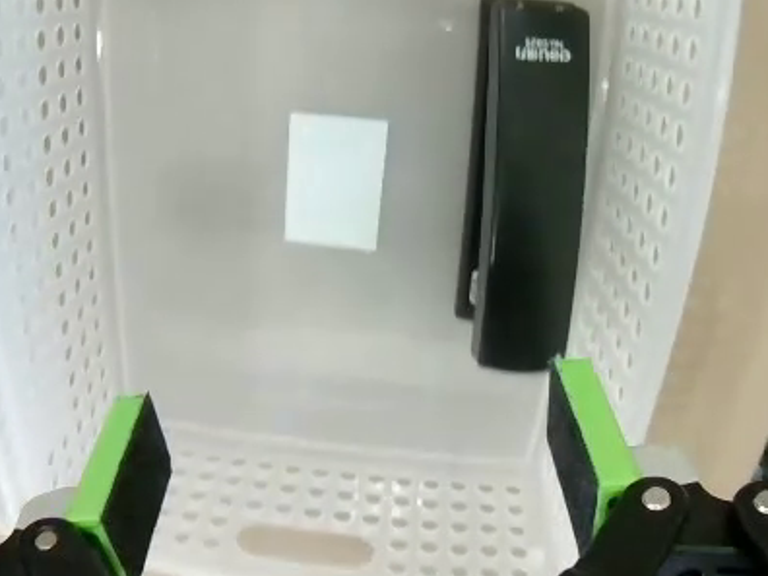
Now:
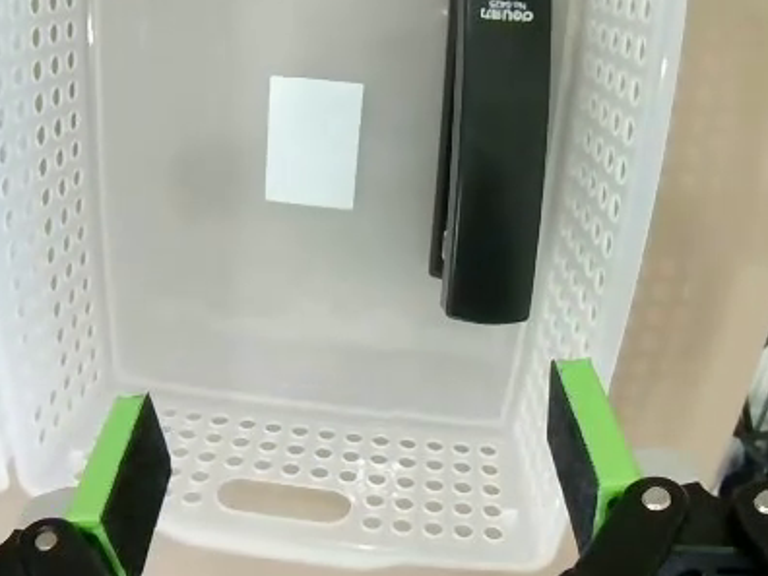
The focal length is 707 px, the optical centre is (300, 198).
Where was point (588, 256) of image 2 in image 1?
[623, 301]
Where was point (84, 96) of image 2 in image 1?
[94, 132]
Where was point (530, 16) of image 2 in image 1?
[568, 55]
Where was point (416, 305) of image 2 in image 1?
[441, 346]
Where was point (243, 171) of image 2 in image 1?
[261, 211]
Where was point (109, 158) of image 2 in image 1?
[121, 196]
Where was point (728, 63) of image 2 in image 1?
[761, 95]
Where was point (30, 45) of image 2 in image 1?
[36, 84]
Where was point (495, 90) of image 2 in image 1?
[529, 133]
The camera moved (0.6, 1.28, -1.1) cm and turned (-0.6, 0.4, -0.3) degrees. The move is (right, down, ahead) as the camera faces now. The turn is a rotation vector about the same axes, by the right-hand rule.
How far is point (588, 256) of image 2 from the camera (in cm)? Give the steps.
In image 1: (623, 301)
Lens distortion: too large to triangulate
Depth by eye ≈ 22.2 cm
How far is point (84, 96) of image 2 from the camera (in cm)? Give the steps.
In image 1: (94, 132)
Lens distortion: too large to triangulate
Depth by eye ≈ 27.2 cm
